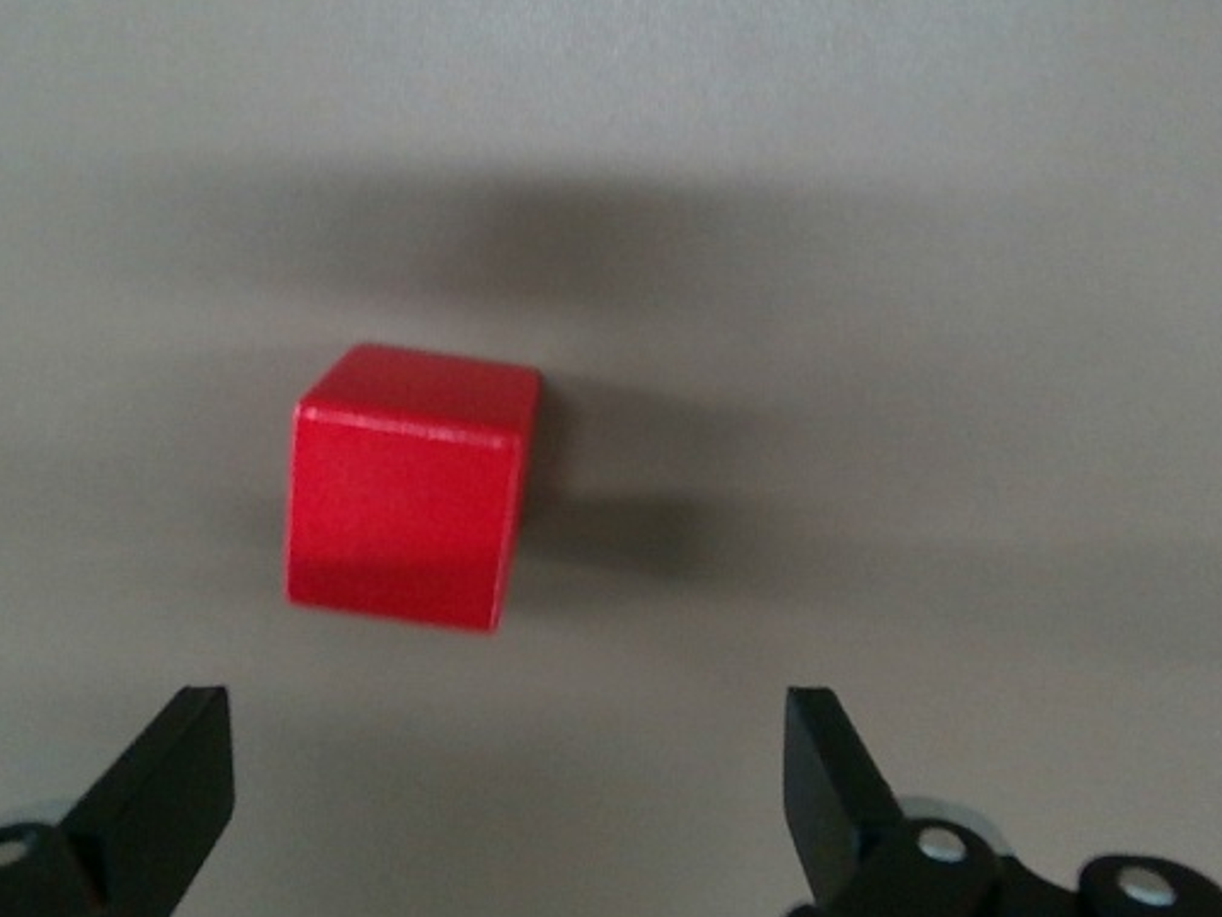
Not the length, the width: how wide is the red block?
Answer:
50 mm
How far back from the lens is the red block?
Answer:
200 mm
